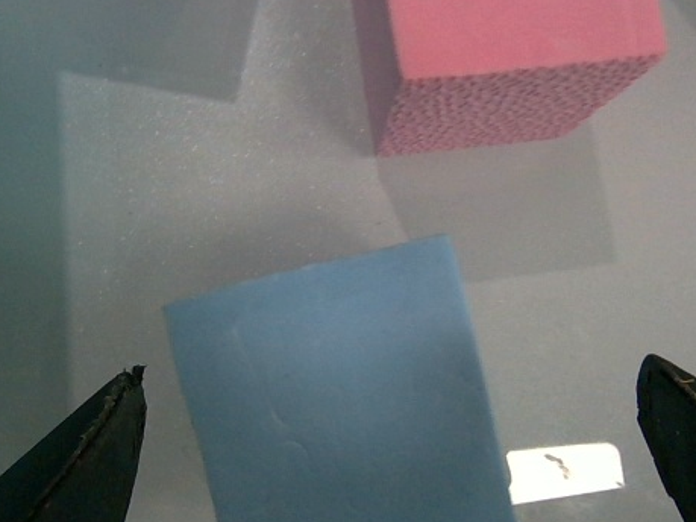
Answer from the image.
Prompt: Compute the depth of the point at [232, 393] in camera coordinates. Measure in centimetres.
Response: It's 11.4 centimetres away.

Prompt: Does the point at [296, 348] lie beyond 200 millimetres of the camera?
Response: no

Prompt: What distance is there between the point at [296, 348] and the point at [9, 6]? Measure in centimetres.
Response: Close to 15.7 centimetres.

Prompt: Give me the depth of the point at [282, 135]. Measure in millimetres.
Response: Estimated at 188 millimetres.

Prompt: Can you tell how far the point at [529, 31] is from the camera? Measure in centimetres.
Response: About 12.7 centimetres.

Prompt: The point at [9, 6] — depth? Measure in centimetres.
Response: Approximately 18.6 centimetres.

